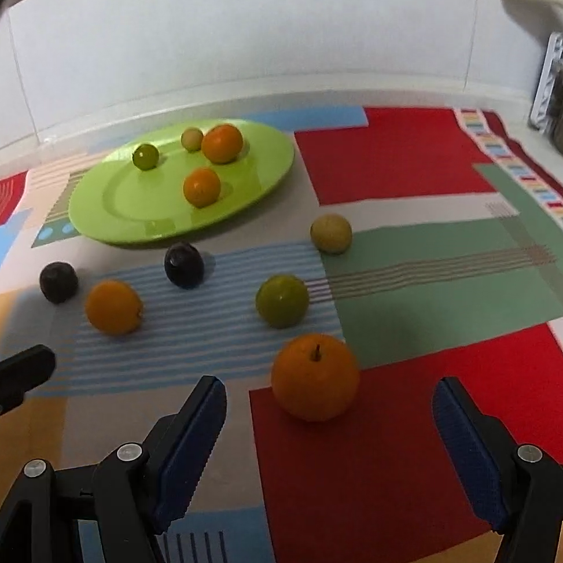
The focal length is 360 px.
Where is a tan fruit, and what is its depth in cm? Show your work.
Location: (331, 233)
Opposite edges: (309, 234), (352, 234)
Apparent size = 352 - 309 = 43 px
Real size ≈ 2.8 cm
Distance = focal length * real size / apparent size = 360 * 2.8 / 43 = 23.4 cm
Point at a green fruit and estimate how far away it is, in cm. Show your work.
Location: (282, 301)
Opposite edges: (254, 301), (309, 301)
Apparent size = 309 - 254 = 55 px
Real size ≈ 3.0 cm
Distance = focal length * real size / apparent size = 360 * 3.0 / 55 = 19.6 cm
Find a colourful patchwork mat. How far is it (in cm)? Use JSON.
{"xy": [439, 291], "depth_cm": 21.8}
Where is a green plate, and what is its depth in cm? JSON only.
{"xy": [121, 210], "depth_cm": 26.7}
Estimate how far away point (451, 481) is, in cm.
13.7
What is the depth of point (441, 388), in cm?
10.4
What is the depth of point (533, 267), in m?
0.236
